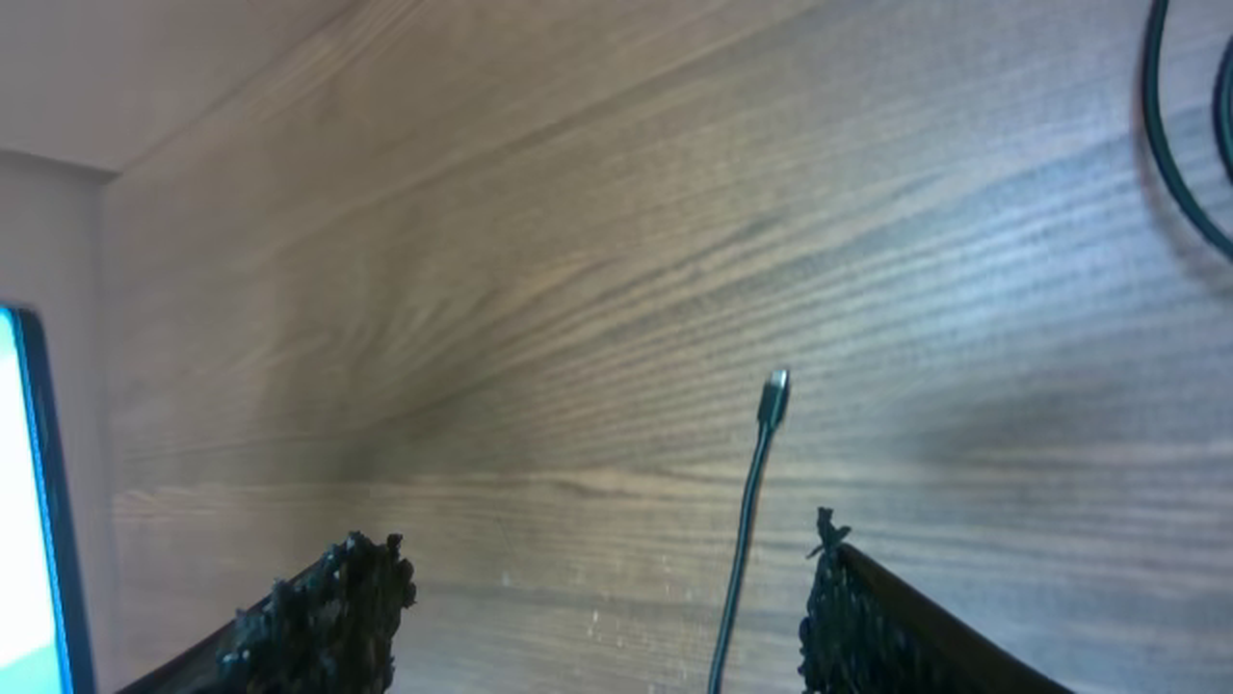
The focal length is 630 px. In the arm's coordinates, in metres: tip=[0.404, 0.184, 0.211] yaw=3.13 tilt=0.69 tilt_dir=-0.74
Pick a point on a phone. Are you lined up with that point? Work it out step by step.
Phone: at (45, 635)
Where the gripper would land if lowered straight down: (869, 426)
Gap right in the picture ≈ -0.388 m
Gap up in the picture ≈ -0.123 m
Picture right, in the arm's axes = (cos(yaw), sin(yaw)) = (cos(3.13), sin(3.13)) = (-1.000, 0.012)
Picture up, in the arm's axes = (-sin(yaw), cos(yaw)) = (-0.012, -1.000)
Move = gap right × picture right + gap up × picture up = -0.388 × (-1.000, 0.012) + (-0.123) × (-0.012, -1.000) = (0.389, 0.118) m
New position = tip + move = (0.404, 0.184) + (0.389, 0.118) = (0.793, 0.302) m
Distance to move = √(0.389² + 0.118²) = 0.407 m
Lined up (within 0.02 m)? 0.407 ≥ 0.02, so no
